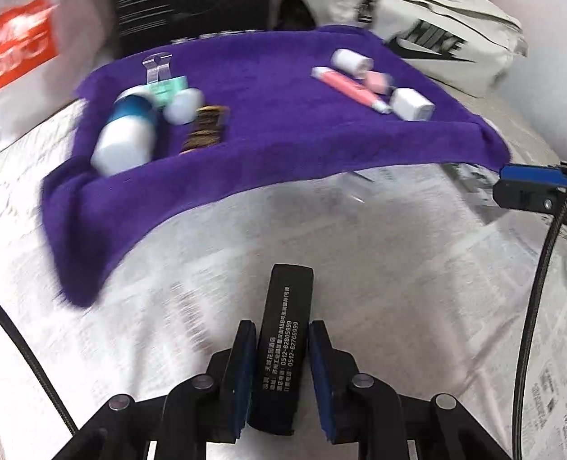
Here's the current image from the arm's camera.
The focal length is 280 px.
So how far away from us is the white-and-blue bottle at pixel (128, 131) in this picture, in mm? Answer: 144 mm
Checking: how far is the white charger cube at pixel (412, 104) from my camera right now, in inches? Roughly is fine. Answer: 8 in
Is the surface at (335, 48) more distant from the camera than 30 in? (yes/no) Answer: no
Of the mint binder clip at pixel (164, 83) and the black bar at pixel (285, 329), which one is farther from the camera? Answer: the mint binder clip
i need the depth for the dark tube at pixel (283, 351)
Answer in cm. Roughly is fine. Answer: 11 cm
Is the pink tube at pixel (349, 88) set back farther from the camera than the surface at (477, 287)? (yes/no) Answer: yes
